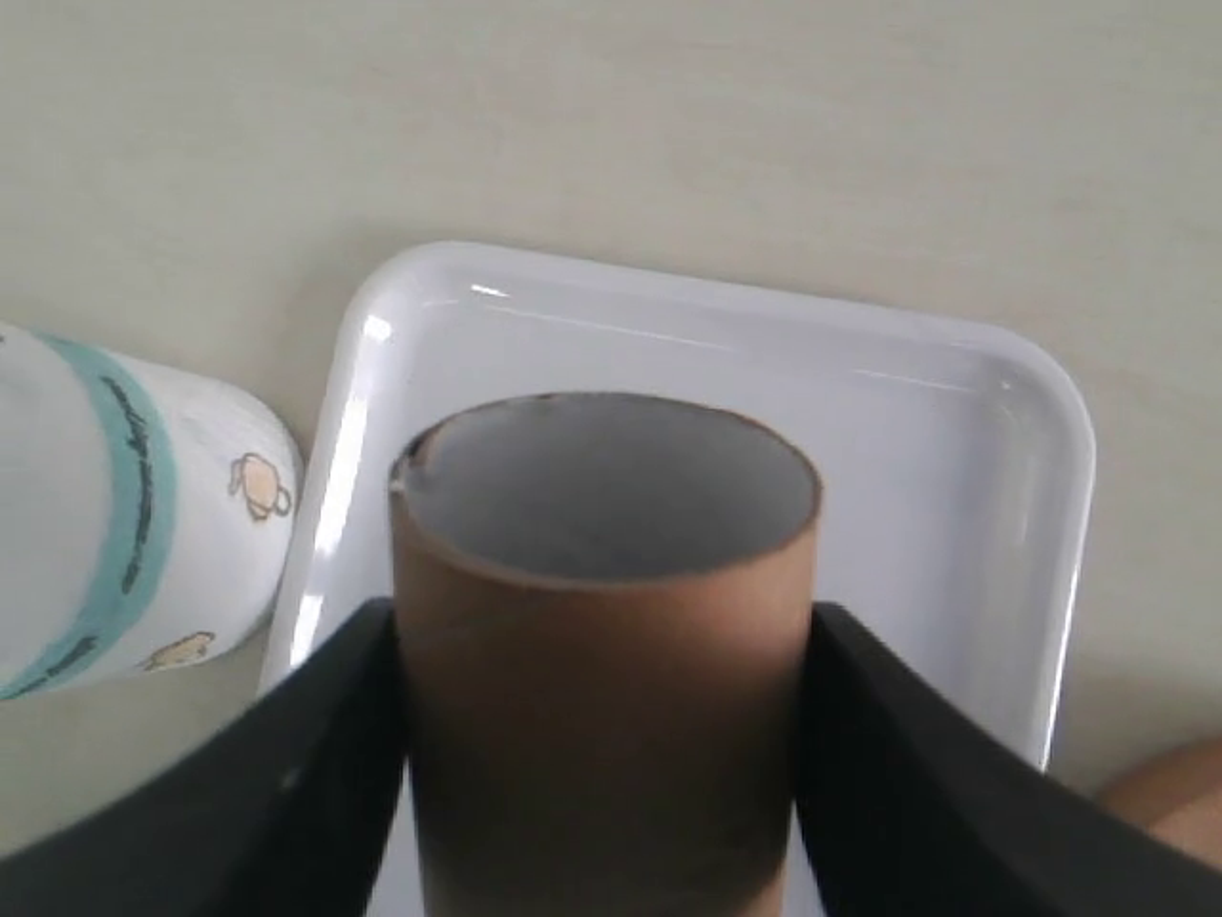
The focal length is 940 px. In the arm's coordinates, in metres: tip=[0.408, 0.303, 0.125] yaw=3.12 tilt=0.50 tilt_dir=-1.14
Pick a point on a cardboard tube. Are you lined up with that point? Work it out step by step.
Cardboard tube: pixel (600, 749)
Where the gripper would land: (603, 669)
Offset right in the image ~ 0.008 m
Offset up in the image ~ -0.001 m
Image right, in the arm's axes = (cos(yaw), sin(yaw)) = (cos(3.12), sin(3.12)) = (-1.000, 0.022)
Image up, in the arm's axes = (-sin(yaw), cos(yaw)) = (-0.022, -1.000)
Move = offset right * image right + offset up * image up = 0.008 * (-1.000, 0.022) + (-0.001) * (-0.022, -1.000) = (-0.008, 0.001) m
New position = tip + move = (0.408, 0.303) + (-0.008, 0.001) = (0.400, 0.304) m
Length of the move = sqrt((-0.008)**2 + 0.001**2) = 0.008 m
Lined up (within 0.02 m)? 0.008 < 0.02, so yes
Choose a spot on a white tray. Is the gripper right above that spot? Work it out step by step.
White tray: pixel (948, 438)
Where the gripper would land: (603, 669)
Offset right in the image ~ 0.059 m
Offset up in the image ~ 0.039 m
Image right, in the arm's axes = (cos(yaw), sin(yaw)) = (cos(3.12), sin(3.12)) = (-1.000, 0.022)
Image up, in the arm's axes = (-sin(yaw), cos(yaw)) = (-0.022, -1.000)
Move = offset right * image right + offset up * image up = 0.059 * (-1.000, 0.022) + 0.039 * (-0.022, -1.000) = (-0.060, -0.038) m
New position = tip + move = (0.408, 0.303) + (-0.060, -0.038) = (0.348, 0.265) m
Length of the move = sqrt((-0.060)**2 + (-0.038)**2) = 0.071 m
Lined up (within 0.02 m)? 0.071 >= 0.02, so no
